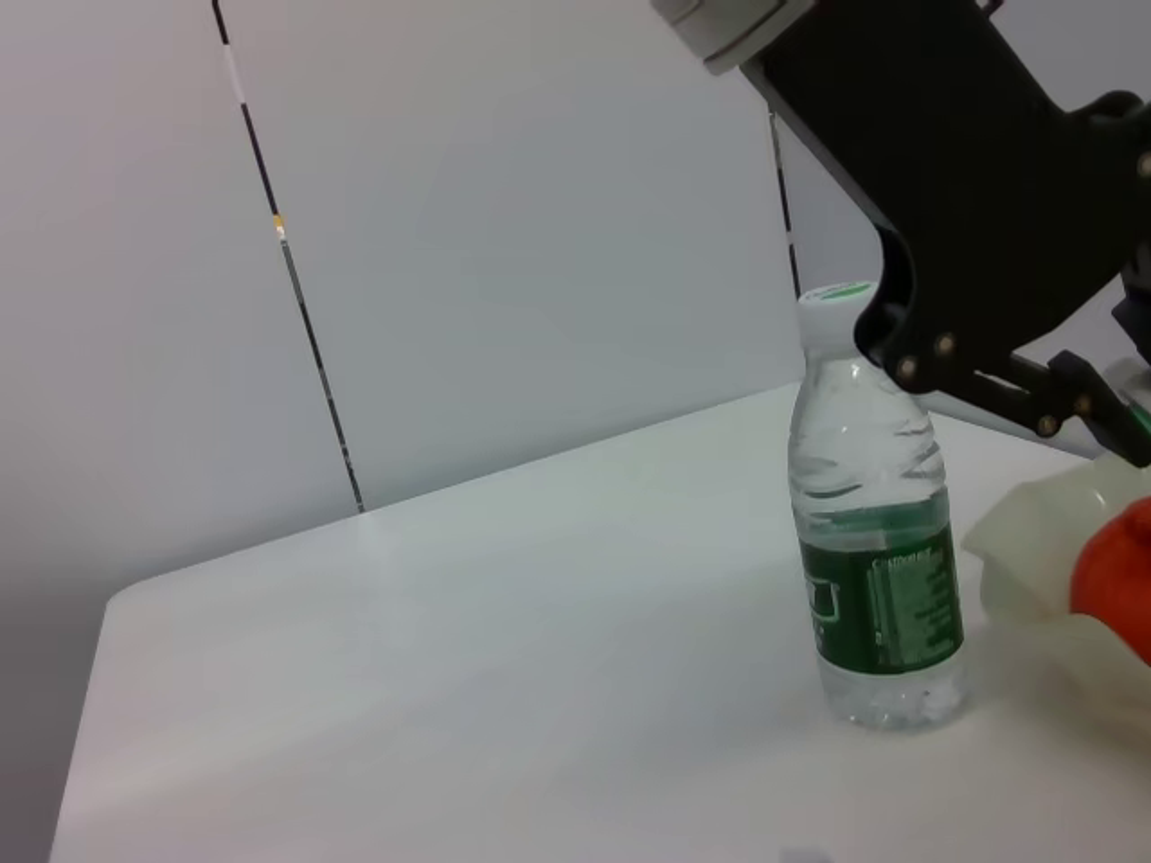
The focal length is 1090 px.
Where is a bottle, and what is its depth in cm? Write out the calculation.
Pixel: (876, 542)
Opposite edges: (844, 284), (896, 726)
Apparent size = sqrt((896 - 844)^2 + (726 - 284)^2) = 445 px
Real size: about 17.9 cm
Depth = focal length * real size / apparent size = 1090 * 17.9 / 445 = 43.8 cm
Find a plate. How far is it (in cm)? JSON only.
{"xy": [1029, 536], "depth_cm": 48.2}
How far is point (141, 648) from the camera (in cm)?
68.7
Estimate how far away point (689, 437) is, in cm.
86.9
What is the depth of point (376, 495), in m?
0.872
